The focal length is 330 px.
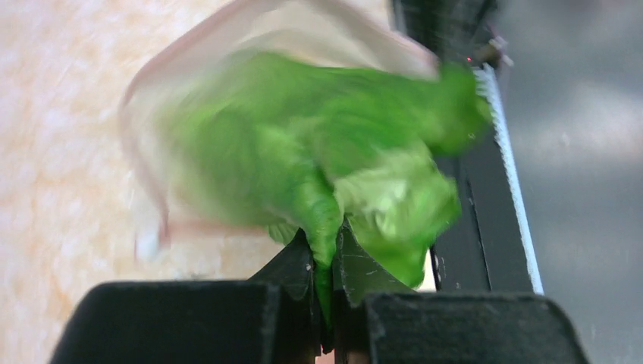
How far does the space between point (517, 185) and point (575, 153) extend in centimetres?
9.9

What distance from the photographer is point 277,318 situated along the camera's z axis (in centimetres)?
3.5

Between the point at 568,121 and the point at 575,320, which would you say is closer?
the point at 575,320

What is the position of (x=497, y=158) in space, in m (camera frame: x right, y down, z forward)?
(0.230, -0.032, 0.440)

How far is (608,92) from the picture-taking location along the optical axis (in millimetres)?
470

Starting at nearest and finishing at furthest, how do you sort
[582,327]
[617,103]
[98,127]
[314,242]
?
[314,242] → [582,327] → [98,127] → [617,103]

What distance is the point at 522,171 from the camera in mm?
439

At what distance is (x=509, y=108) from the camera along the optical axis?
0.460 m

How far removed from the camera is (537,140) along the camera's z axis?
45.0cm

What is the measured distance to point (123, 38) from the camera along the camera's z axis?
470 millimetres

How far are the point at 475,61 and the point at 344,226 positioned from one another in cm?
45.6

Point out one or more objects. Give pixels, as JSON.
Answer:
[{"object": "green lettuce", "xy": [303, 145]}]

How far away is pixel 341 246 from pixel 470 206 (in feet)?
1.220

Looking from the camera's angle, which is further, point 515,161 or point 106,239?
point 515,161

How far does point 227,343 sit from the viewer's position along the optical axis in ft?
0.098

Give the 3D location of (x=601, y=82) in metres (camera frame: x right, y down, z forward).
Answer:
(0.402, -0.146, 0.473)

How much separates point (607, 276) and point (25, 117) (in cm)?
79.1

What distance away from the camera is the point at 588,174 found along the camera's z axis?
0.441 meters
